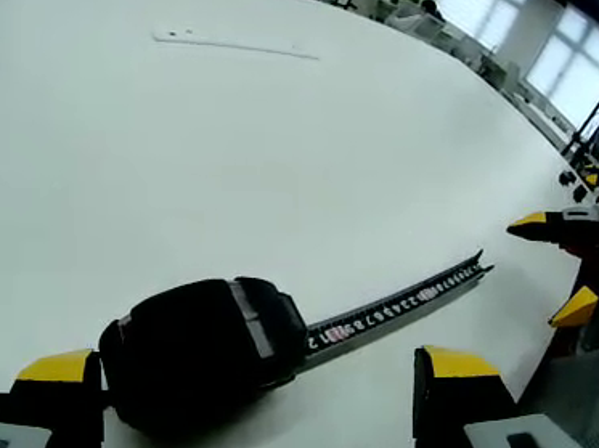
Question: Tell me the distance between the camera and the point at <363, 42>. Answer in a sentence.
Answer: The point at <363, 42> appears at a camera distance of 68.9 cm.

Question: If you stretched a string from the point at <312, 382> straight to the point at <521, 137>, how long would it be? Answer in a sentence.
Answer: The real-world distance between the point at <312, 382> and the point at <521, 137> is approximately 89.3 cm.

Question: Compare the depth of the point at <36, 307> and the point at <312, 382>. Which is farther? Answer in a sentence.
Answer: Comparing how far the point at <36, 307> and the point at <312, 382> are from the camera, the farther is the point at <312, 382>.

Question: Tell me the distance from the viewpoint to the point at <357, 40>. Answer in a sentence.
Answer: The camera depth at the point at <357, 40> is 67.7 cm.

